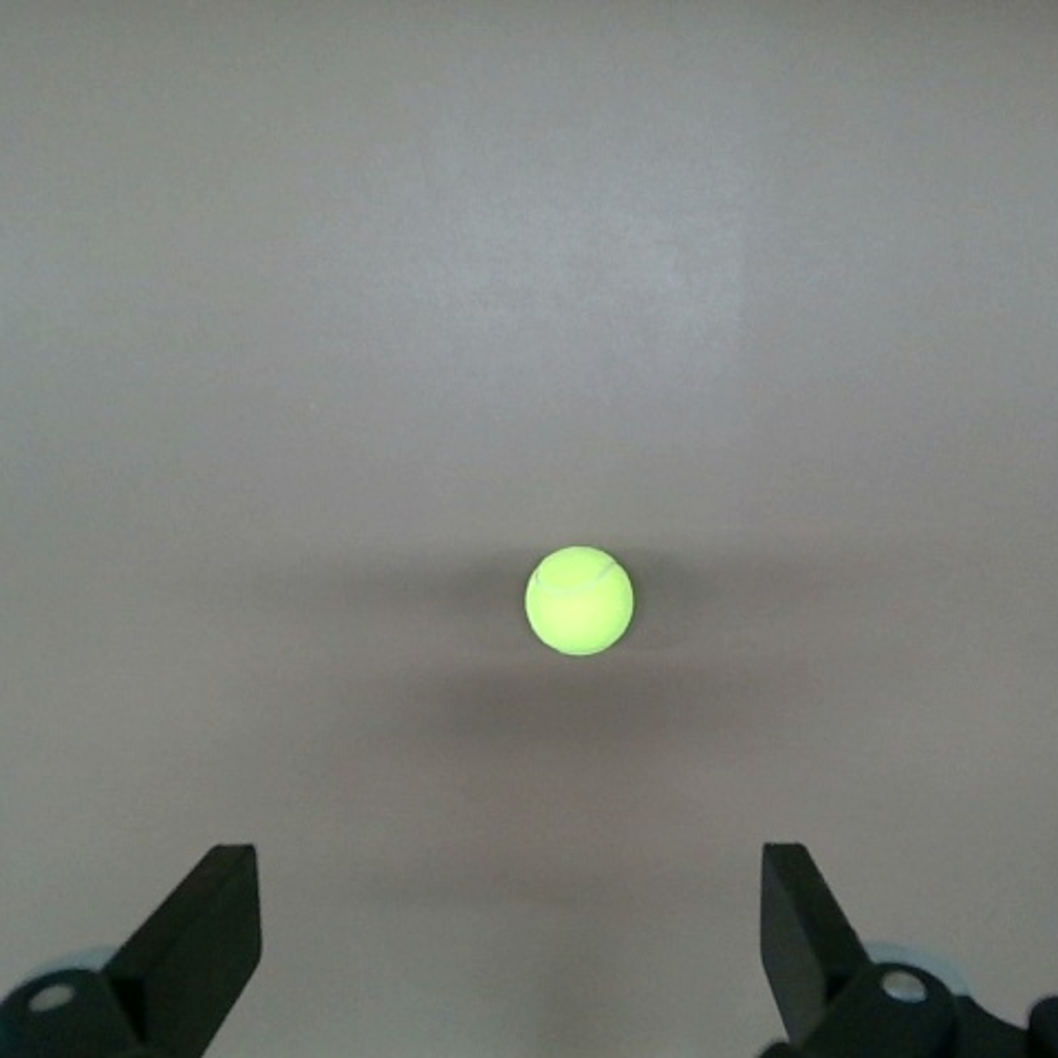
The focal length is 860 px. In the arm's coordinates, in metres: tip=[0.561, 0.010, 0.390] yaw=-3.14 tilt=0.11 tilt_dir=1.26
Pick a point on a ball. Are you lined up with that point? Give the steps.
Ball: pixel (583, 600)
Spot straight below the gripper: (571, 520)
Gap right in the image ≈ 0.007 m
Gap up in the image ≈ -0.037 m
Image right, in the arm's axes = (cos(yaw), sin(yaw)) = (cos(-3.14), sin(-3.14)) = (-1.000, -0.002)
Image up, in the arm's axes = (-sin(yaw), cos(yaw)) = (0.002, -1.000)
Move = gap right · image right + gap up · image up = 0.007 · (-1.000, -0.002) + (-0.037) · (0.002, -1.000) = (-0.007, 0.037) m
Goal = tip + move = (0.561, 0.010) + (-0.007, 0.037) = (0.554, 0.047) m
Distance to move = √((-0.007)² + 0.037²) = 0.038 m
Lined up (within 0.02 m)? 0.038 ≥ 0.02, so no
